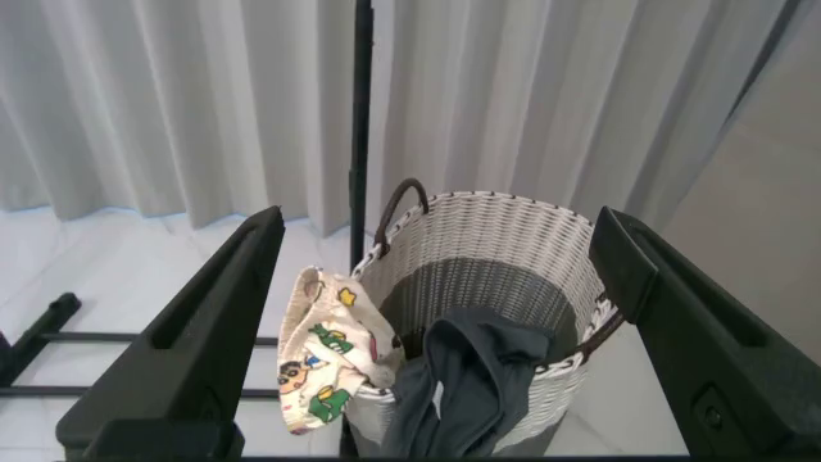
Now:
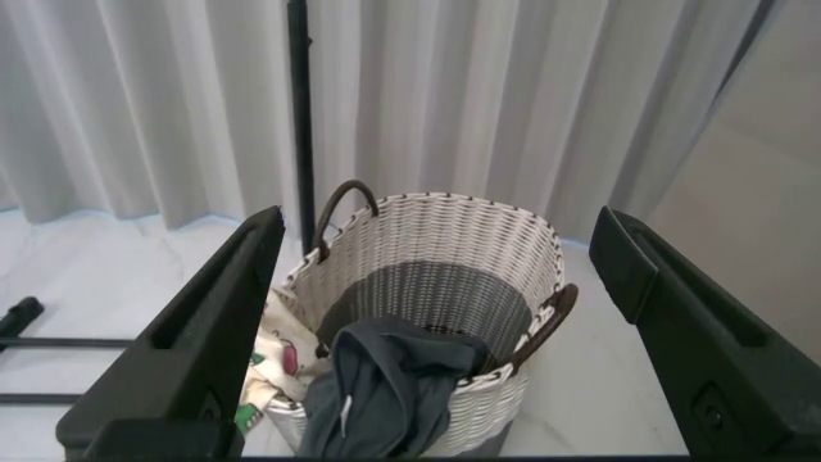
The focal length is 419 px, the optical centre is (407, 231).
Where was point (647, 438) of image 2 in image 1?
[675, 431]
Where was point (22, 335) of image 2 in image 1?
[62, 330]
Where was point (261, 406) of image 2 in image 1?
[352, 391]
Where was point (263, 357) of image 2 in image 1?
[352, 345]
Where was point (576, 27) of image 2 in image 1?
[602, 32]
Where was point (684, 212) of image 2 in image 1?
[706, 212]
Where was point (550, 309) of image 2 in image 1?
[607, 302]
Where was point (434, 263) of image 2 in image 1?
[474, 260]
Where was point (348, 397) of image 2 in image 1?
[438, 382]
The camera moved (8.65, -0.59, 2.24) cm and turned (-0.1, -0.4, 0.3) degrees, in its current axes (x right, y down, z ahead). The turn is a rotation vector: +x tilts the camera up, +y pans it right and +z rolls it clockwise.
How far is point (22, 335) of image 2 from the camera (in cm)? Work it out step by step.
Same point in image 1: (62, 330)
Lens distortion: small
Corrected for the turn = (62, 330) rotated by (0.1, 0.4, -0.3) degrees = (68, 330)
Shift in x = 68 - 22 = 46 px
Pixels from centre = 68 - 407 = -339 px
Depth = (focal length * move right - pixels from centre * move ahead) / shift = (419 * 8.65 - (-339) * 2.24) / 46 = (3624.35 - (-759.36)) / 46 = 4383.71 / 46 = 95.3 cm
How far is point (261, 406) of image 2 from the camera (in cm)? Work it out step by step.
Same point in image 1: (352, 391)
Lens distortion: small
Corrected for the turn = (352, 391) rotated by (0.1, 0.4, -0.3) degrees = (356, 390)
Shift in x = 356 - 261 = 95 px
Pixels from centre = 356 - 407 = -51 px
Depth = (focal length * move right - pixels from centre * move ahead) / shift = (419 * 8.65 - (-51) * 2.24) / 95 = (3624.35 - (-114.24)) / 95 = 3738.59 / 95 = 39.4 cm
